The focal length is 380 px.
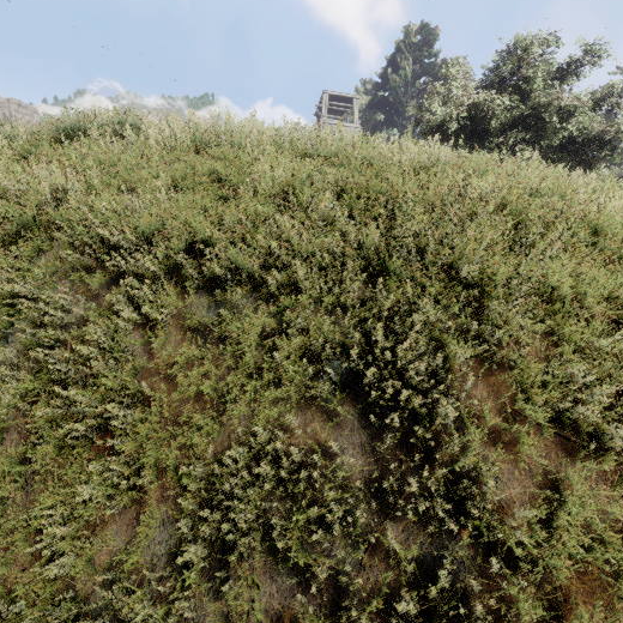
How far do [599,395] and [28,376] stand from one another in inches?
106

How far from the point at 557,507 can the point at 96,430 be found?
2.12 metres

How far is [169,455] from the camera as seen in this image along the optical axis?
5.80ft

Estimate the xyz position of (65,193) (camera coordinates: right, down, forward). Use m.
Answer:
(-1.57, -0.75, 2.50)

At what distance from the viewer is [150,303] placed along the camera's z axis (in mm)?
2065

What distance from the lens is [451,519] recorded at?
4.95 ft

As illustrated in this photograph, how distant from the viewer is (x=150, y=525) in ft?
5.46

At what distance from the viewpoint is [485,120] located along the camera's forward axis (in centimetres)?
1186

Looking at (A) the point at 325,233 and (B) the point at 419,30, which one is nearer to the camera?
(A) the point at 325,233

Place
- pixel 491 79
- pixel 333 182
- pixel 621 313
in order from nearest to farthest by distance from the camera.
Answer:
pixel 621 313
pixel 333 182
pixel 491 79

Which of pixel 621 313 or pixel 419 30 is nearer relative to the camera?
pixel 621 313

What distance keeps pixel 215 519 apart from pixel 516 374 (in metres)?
1.48

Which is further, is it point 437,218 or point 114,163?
point 114,163

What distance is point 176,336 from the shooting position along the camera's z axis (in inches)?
79.4

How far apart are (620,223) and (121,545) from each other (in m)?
2.98

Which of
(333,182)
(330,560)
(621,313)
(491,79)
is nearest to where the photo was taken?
(330,560)

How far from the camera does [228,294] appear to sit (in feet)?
6.50

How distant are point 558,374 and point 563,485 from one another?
1.54 feet

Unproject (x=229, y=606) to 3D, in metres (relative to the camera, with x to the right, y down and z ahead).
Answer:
(-0.32, 1.17, 1.51)

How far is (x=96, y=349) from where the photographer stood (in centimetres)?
205

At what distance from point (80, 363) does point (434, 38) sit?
3940 cm

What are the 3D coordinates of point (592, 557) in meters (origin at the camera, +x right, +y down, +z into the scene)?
(1.09, 0.96, 1.45)

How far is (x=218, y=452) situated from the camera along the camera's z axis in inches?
71.3
